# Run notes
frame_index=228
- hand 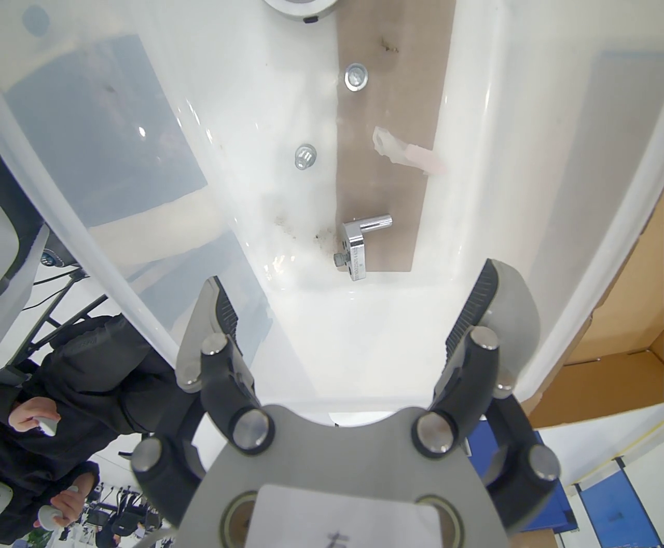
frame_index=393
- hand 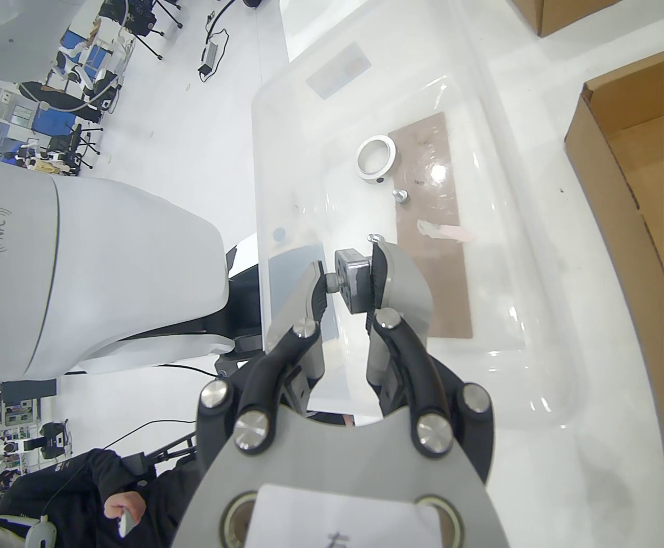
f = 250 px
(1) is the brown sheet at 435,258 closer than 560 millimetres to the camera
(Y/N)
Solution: Y
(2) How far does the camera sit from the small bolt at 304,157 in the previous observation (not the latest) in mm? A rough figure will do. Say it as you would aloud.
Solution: one hundred fifty-seven millimetres
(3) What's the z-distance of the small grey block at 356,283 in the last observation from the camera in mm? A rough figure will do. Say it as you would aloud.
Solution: one hundred eighteen millimetres
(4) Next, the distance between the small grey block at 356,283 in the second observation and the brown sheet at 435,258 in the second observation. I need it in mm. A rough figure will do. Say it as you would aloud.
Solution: one hundred forty-one millimetres
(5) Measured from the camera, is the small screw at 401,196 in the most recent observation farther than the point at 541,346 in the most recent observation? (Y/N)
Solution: Y
